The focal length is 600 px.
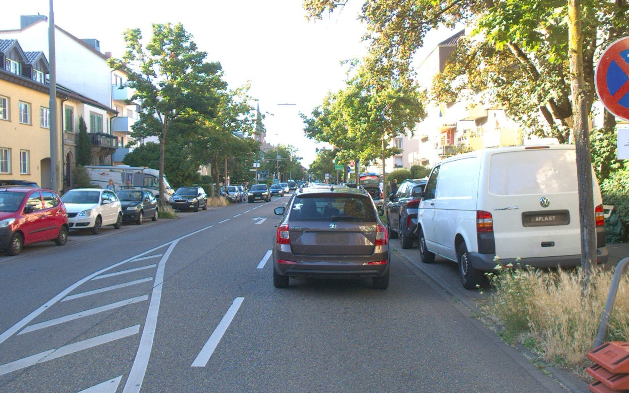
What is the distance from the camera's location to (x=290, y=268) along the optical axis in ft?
26.6

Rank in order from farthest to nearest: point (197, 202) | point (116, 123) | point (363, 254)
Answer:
1. point (116, 123)
2. point (197, 202)
3. point (363, 254)

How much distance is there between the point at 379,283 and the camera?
888cm

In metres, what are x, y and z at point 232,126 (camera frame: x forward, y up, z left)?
(48.60, 5.36, 6.58)

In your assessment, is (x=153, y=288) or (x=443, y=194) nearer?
(x=153, y=288)

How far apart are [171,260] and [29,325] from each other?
5489 mm

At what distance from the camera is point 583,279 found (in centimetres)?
581

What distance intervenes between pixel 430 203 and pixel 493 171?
9.60 ft

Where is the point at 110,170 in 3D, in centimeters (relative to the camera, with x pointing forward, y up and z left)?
(4643, 186, 1564)

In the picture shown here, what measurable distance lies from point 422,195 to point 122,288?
562 centimetres

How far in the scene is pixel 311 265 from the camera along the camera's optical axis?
8.06 meters

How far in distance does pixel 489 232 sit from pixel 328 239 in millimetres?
2155

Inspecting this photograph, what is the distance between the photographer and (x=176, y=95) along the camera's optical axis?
2744cm

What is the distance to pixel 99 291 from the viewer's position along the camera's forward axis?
8.89 meters

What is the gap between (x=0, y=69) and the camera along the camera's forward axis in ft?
124

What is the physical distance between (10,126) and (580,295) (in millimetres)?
38107

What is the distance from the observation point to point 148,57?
2896 centimetres

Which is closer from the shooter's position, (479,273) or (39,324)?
(39,324)

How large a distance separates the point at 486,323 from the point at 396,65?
12.1 m

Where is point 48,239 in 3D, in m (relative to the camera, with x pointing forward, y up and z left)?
(15.88, -1.07, 6.94)

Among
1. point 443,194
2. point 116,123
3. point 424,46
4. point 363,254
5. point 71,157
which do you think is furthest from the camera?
point 116,123

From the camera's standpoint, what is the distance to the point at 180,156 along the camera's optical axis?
171 ft

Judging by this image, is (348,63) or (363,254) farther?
(348,63)
